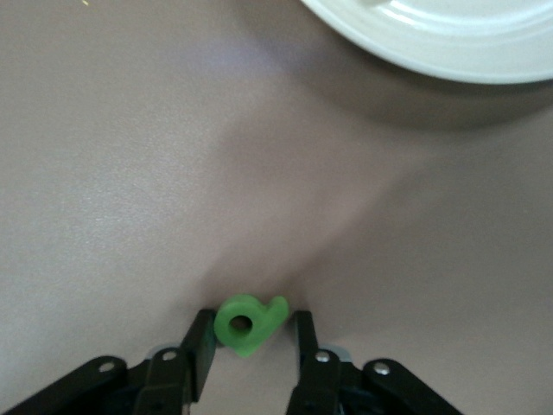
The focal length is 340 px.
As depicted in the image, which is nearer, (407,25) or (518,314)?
(407,25)

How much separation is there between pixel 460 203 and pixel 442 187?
0.036ft

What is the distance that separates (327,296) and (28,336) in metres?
0.143

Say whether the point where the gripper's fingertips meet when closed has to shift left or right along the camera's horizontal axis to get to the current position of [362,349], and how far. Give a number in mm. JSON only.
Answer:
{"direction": "right", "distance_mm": 50}

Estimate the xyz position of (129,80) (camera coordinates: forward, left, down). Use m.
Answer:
(0.139, 0.063, -0.054)

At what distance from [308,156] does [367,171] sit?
0.087 ft

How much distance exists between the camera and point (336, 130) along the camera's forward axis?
14.1 centimetres

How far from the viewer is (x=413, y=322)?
155mm

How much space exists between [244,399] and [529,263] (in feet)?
0.485

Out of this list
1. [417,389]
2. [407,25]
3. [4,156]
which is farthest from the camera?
[4,156]

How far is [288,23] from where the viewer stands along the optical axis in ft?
0.438

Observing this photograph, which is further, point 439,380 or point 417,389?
point 439,380

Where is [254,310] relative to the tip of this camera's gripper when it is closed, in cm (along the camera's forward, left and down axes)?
(-1.6, 0.0, -1.5)

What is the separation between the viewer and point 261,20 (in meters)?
0.134

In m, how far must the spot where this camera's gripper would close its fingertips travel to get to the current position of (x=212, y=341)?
0.023

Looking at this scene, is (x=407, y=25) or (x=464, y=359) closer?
(x=407, y=25)

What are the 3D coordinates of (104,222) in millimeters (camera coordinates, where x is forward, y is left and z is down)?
(149, 78, 6)

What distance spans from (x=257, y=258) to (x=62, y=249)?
0.089m

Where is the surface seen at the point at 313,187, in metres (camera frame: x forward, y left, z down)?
(0.145, -0.015, -0.009)

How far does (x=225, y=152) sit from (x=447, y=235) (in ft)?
0.341

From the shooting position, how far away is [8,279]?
15.4cm

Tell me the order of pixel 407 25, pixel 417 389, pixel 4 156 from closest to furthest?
pixel 417 389, pixel 407 25, pixel 4 156

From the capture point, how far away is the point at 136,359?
0.160m

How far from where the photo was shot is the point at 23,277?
154 mm

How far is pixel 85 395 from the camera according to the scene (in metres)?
0.096

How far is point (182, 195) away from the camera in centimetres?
14.7

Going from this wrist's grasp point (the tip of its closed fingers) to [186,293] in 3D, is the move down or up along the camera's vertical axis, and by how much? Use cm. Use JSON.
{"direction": "up", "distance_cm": 2.1}
